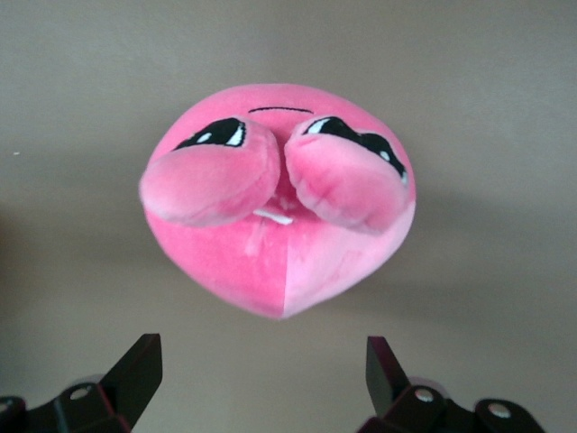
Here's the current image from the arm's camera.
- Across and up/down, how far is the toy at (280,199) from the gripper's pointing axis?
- 0.2 in to the right, then 2.7 in up
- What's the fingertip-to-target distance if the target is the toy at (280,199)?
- 2.7 in
